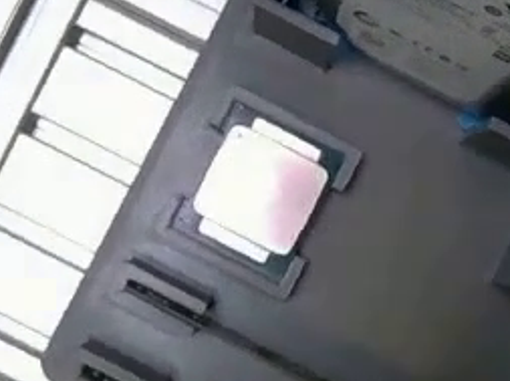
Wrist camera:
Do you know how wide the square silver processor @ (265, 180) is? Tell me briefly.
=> The real-world width of the square silver processor @ (265, 180) is close to 4.3 cm.
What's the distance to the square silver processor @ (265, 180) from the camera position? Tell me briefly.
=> In camera coordinates, the square silver processor @ (265, 180) has a depth of 30.0 cm.
